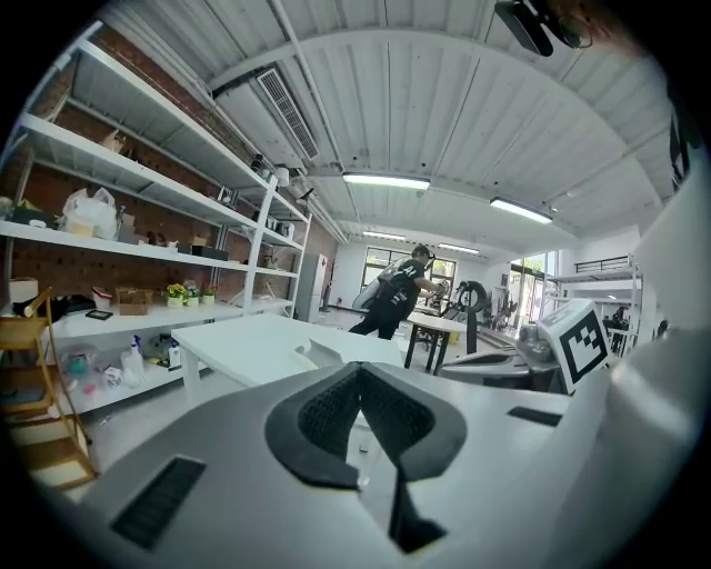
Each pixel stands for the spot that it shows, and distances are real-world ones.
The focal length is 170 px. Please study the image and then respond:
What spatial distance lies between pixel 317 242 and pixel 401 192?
2.55 m

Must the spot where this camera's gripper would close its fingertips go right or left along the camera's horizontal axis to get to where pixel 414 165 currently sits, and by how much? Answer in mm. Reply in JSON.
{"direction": "right", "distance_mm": 851}

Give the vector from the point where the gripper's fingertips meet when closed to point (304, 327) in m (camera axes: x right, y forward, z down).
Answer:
(-0.283, 0.747, 0.190)

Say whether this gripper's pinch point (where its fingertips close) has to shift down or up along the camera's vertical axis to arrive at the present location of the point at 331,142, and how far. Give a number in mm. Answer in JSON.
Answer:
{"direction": "up", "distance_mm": 1953}

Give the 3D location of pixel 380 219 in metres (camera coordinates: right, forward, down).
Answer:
(0.629, 4.207, -1.632)

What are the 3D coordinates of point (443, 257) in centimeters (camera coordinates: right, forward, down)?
(292.0, 520.9, -82.1)

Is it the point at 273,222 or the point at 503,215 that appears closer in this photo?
the point at 273,222

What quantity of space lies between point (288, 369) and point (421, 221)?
4323mm

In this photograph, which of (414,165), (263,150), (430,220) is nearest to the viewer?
(263,150)

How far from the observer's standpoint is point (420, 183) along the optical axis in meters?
1.97

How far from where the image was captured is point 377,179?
2070 mm

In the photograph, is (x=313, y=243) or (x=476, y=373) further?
(x=313, y=243)

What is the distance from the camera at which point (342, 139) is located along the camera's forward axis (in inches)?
72.69

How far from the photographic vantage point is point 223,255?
117.0 cm

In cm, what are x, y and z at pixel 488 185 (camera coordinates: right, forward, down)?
(204.9, 199.3, -150.8)

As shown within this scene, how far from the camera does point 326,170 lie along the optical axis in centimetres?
250.2

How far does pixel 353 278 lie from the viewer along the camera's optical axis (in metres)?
5.60

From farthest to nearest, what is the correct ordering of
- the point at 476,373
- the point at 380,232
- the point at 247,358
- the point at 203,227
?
the point at 380,232, the point at 203,227, the point at 247,358, the point at 476,373

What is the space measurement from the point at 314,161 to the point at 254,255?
198.4cm

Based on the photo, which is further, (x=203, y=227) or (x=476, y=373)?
(x=203, y=227)

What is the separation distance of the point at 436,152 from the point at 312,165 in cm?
196.2

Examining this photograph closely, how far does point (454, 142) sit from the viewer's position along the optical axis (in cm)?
150.4

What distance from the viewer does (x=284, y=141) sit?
158.6cm

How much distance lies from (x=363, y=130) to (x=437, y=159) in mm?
1056

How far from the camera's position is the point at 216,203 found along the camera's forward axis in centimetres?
96.5

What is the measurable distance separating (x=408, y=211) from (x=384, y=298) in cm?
267.7

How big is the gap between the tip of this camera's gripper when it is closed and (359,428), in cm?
33.8
